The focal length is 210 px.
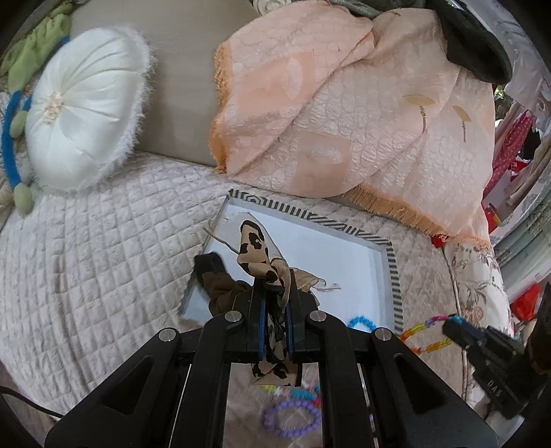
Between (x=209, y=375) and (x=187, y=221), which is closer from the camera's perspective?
(x=209, y=375)

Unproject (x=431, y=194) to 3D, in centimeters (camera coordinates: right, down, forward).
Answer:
(38.3, -7.6, 40.4)

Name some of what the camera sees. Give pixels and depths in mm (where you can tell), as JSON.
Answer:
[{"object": "blue bracelet", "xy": [359, 320]}, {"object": "purple bead bracelet", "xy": [292, 419]}, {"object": "round white cushion", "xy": [79, 120]}, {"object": "leopard-print bow", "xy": [255, 249], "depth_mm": 100}]

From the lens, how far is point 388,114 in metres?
0.322

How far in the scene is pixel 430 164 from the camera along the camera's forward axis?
358mm

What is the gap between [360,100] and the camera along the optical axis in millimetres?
324

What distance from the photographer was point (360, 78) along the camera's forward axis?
31.9cm

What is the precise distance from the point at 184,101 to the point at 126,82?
14.0 centimetres

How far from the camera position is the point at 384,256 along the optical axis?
1.260 feet

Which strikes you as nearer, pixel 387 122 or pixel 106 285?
pixel 106 285

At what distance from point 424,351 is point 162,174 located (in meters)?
0.644

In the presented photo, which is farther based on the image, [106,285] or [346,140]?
[346,140]

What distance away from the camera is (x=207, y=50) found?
0.962ft

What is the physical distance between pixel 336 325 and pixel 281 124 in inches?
13.58

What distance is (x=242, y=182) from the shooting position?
433 millimetres

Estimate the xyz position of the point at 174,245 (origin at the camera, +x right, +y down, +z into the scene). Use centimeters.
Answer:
(-15.3, 3.1, 30.6)

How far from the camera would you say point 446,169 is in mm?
362

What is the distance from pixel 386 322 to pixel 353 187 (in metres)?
0.274
